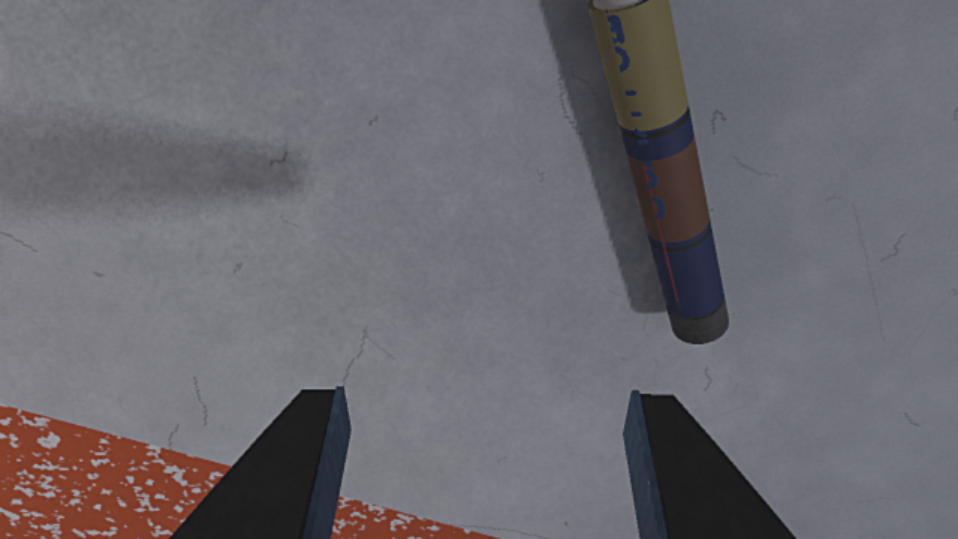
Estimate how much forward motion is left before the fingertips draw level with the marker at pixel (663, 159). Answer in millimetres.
49 mm
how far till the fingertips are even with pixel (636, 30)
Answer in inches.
1.9 in
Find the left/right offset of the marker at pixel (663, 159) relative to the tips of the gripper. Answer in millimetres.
31 mm to the right
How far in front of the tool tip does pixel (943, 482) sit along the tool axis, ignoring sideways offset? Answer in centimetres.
6.5 cm
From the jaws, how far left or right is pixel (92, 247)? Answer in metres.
0.087 m to the left
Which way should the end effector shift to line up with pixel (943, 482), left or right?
right
